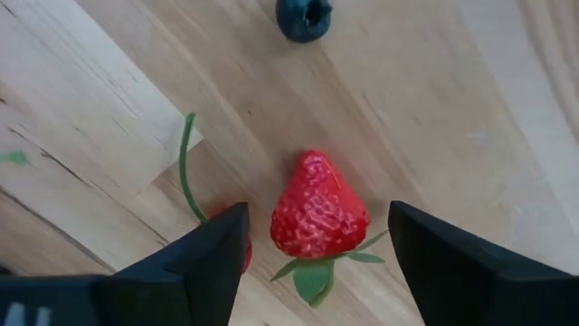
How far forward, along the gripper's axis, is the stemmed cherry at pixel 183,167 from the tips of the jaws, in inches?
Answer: 0.4 inches
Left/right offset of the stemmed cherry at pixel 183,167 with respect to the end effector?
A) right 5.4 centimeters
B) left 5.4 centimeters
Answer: B
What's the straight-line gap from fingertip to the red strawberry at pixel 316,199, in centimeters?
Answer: 1.6 centimeters
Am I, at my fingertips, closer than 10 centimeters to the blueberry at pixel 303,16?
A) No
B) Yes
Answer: B
